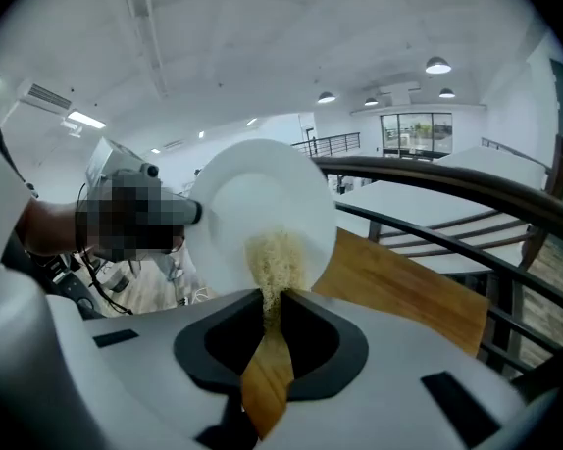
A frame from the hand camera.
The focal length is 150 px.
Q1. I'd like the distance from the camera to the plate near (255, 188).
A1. Approx. 13.4 centimetres

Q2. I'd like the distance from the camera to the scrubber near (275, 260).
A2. Approx. 10.7 centimetres

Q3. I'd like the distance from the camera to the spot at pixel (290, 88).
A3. Approx. 360.3 centimetres

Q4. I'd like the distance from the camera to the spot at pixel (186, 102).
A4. Approx. 279.7 centimetres

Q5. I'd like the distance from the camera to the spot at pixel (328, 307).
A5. Approx. 7.8 centimetres

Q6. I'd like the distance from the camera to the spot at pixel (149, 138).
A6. Approx. 306.2 centimetres

